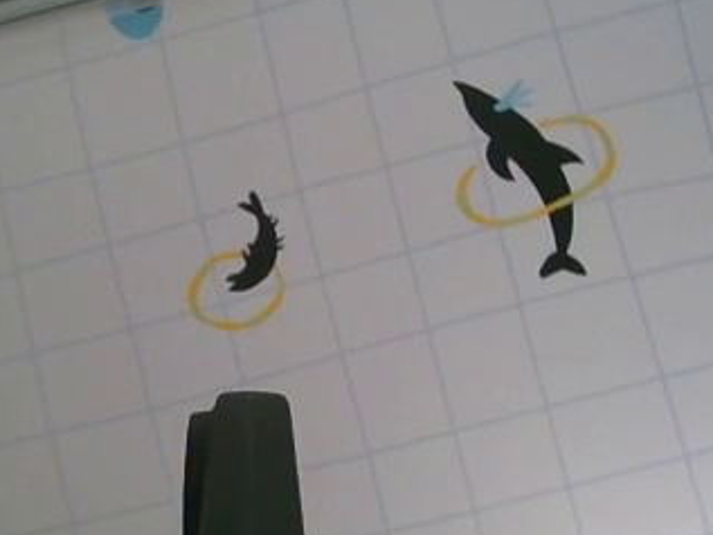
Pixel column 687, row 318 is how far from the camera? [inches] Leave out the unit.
30.0
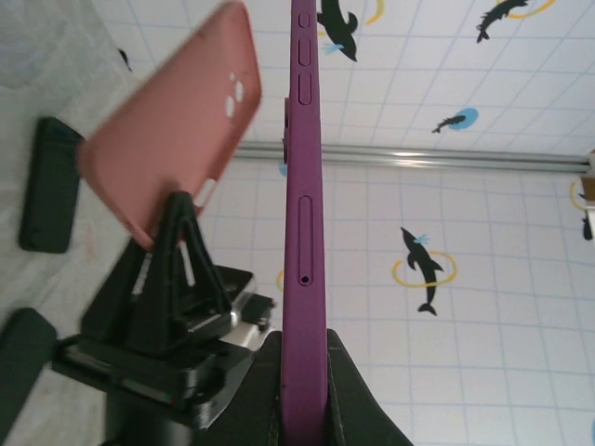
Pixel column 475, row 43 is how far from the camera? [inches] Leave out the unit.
21.6
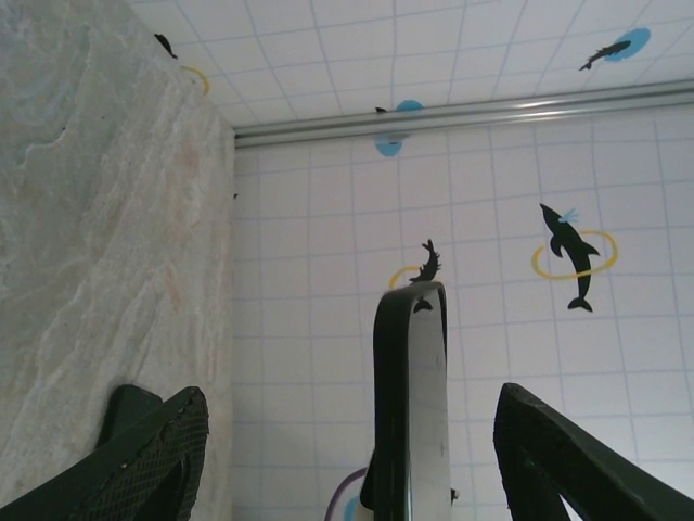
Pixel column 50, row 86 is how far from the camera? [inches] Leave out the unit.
13.4
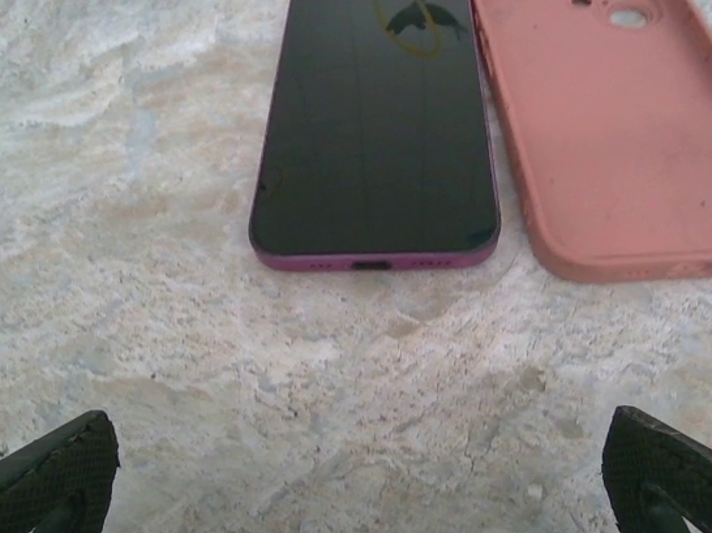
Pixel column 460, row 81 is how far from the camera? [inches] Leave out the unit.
6.7
